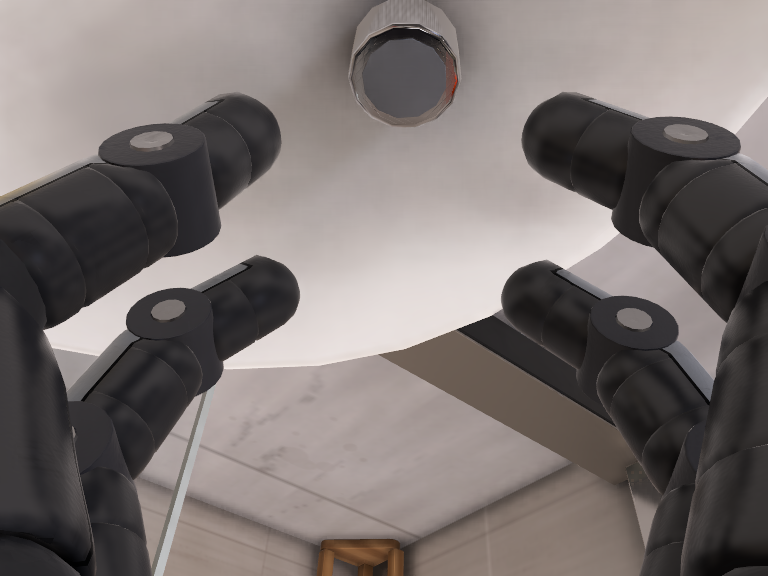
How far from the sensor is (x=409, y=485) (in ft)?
3.858

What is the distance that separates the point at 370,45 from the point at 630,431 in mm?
89

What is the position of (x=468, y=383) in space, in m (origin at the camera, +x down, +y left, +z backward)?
(0.124, -0.109, -0.854)

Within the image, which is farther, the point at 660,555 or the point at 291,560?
the point at 291,560

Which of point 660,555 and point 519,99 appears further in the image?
point 519,99

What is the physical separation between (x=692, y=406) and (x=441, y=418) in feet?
3.095

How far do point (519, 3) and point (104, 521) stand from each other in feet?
0.411

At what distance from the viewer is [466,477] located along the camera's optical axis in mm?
1149

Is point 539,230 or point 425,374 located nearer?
point 539,230

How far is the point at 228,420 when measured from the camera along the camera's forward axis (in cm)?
105.8

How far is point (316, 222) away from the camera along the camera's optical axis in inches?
7.26

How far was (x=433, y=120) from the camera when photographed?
6.34 inches

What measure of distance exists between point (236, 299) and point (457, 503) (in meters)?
1.162

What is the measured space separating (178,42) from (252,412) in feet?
3.079

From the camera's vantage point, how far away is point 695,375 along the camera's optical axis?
11.2 cm

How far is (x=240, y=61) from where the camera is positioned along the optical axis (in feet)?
0.500

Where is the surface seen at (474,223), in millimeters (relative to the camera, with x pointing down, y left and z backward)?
(-18, -25, -182)

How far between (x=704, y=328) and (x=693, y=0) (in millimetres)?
817

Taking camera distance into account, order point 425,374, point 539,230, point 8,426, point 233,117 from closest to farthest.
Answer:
point 8,426, point 233,117, point 539,230, point 425,374

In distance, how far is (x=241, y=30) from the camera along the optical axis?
14.7 centimetres

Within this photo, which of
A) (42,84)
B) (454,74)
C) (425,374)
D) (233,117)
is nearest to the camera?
(233,117)

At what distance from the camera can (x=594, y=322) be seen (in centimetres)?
12.4

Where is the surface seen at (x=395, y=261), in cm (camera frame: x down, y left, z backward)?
(-0.8, -0.3, -19.3)
